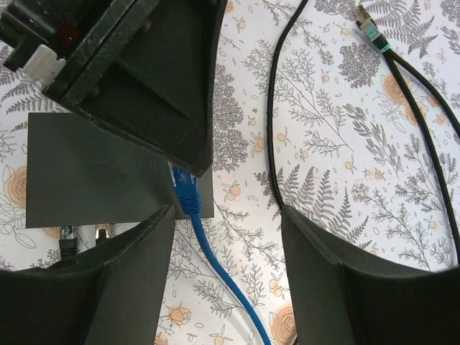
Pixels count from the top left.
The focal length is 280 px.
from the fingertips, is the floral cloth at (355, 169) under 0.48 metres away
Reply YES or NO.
YES
